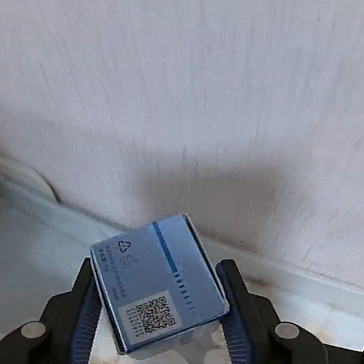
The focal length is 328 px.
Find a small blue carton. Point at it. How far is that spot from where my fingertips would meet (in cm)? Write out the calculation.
Where the fingertips would meet: pixel (159, 266), depth ≈ 12.9 cm
Small blue carton: pixel (159, 290), depth ≈ 9.7 cm
Forward = object depth - fingertip depth = 9.7 - 12.9 = -3.2 cm
Right of the fingertips ≈ 0.0 cm
Down from the fingertips ≈ -0.1 cm
Distance = √(forward² + right² + down²) = √((-3.2)² + 0.0² + (-0.1)²) = 3.2 cm
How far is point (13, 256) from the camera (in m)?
0.283
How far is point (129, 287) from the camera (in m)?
0.098
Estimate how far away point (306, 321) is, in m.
0.218
